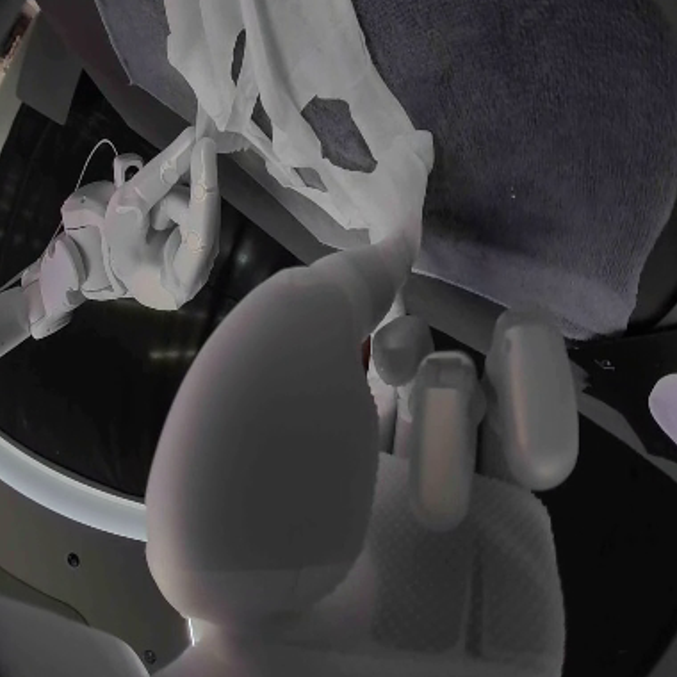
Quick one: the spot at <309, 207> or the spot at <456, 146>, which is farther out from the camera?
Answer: The spot at <309, 207>.
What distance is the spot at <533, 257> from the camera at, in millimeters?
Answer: 89 millimeters.
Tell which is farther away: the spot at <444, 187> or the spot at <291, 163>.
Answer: The spot at <291, 163>.
